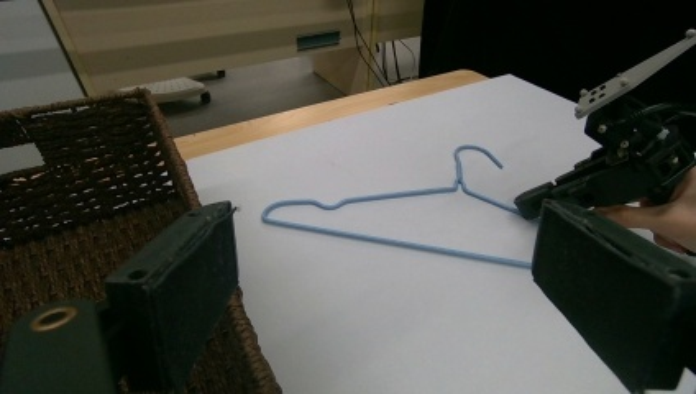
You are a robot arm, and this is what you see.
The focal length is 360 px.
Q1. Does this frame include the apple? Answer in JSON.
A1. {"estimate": false}

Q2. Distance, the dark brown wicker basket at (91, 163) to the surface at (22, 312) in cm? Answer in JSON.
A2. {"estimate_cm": 13.0}

